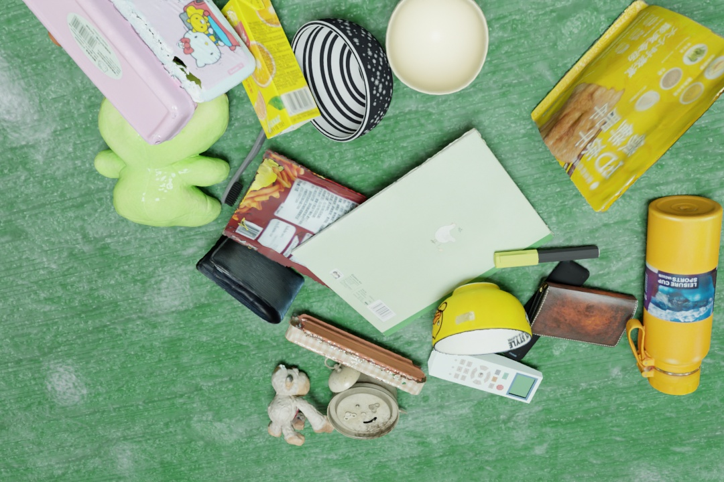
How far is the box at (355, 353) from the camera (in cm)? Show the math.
Edges: (289, 322), (425, 382)
True size across the line of sight ≈ 18.6 cm
Apparent size = sqrt((425 - 289)^2 + (382 - 322)^2) = 149 px
Focal length ≈ 620 px
Depth = focal length * true size / apparent size = 620 * 18.6 / 149 = 77.4 cm
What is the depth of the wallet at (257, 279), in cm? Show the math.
Edges: (207, 252), (291, 303)
True size across the line of sight ≈ 11.7 cm
Apparent size = sqrt((291 - 207)^2 + (303 - 252)^2) = 98 px
Depth = focal length * true size / apparent size = 620 * 11.7 / 98 = 74.0 cm
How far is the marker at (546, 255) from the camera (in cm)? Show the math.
Edges: (493, 260), (599, 251)
True size across the line of sight ≈ 12.4 cm
Apparent size = sqrt((599 - 493)^2 + (260 - 251)^2) = 106 px
Depth = focal length * true size / apparent size = 620 * 12.4 / 106 = 72.5 cm
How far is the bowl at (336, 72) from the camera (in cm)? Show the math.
Edges: (324, 18), (355, 139)
True size across the line of sight ≈ 12.8 cm
Apparent size = sqrt((355 - 324)^2 + (139 - 18)^2) = 125 px
Depth = focal length * true size / apparent size = 620 * 12.8 / 125 = 63.5 cm
